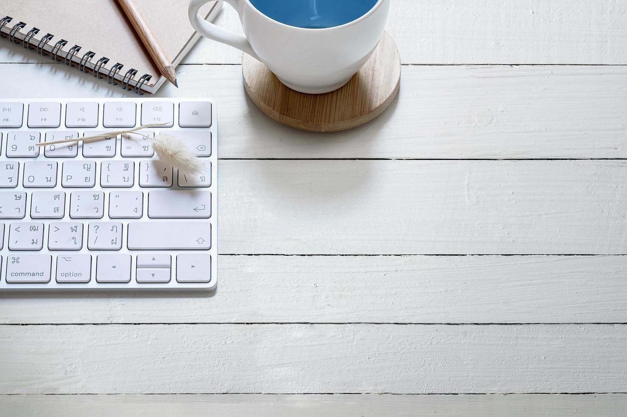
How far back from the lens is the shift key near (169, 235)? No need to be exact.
Approximately 437 mm.
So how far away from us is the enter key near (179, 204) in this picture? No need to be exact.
Approximately 443 mm.
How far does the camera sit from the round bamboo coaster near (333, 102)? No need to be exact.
Approximately 453 mm.
